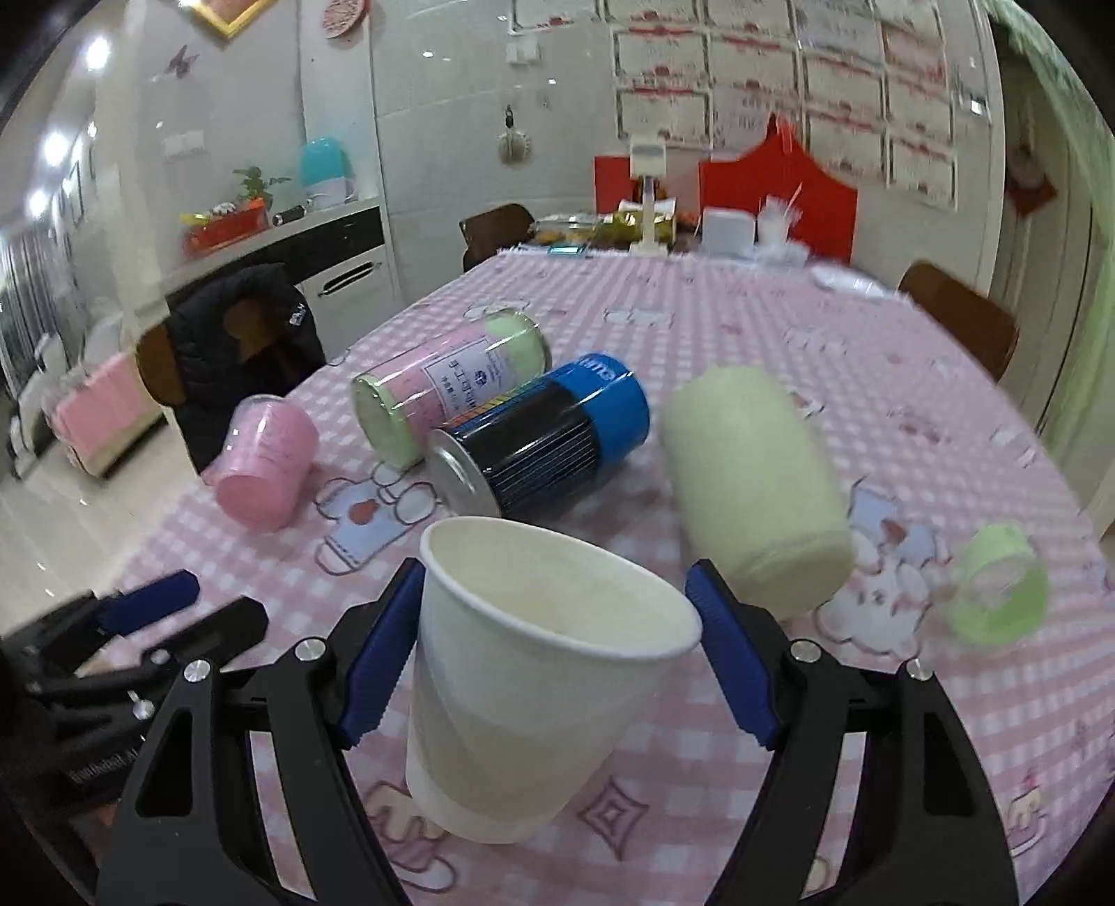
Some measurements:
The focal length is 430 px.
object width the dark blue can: 6 centimetres.
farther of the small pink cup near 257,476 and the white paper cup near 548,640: The small pink cup.
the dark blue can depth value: 19 centimetres.
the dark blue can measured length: 12 centimetres.
